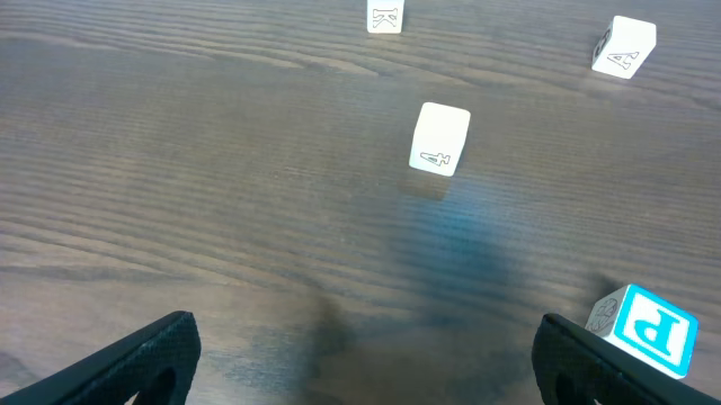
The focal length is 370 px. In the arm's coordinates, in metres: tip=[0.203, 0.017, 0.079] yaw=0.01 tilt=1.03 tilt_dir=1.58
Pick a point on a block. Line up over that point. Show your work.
Block: at (639, 322)
Spot straight below the gripper: (358, 379)
Gap right in the picture ≈ 0.121 m
Gap up in the picture ≈ 0.020 m
Picture right, in the arm's axes = (cos(yaw), sin(yaw)) = (cos(0.01), sin(0.01)) = (1.000, 0.010)
Picture up, in the arm's axes = (-sin(yaw), cos(yaw)) = (-0.010, 1.000)
Move = gap right · picture right + gap up · picture up = 0.121 · (1.000, 0.010) + 0.020 · (-0.010, 1.000) = (0.121, 0.021) m
New position = tip + move = (0.203, 0.017) + (0.121, 0.021) = (0.324, 0.038) m
Length of the move = √(0.121² + 0.021²) = 0.123 m
Already lined up (within 0.02 m)? 0.123 ≥ 0.02, so no
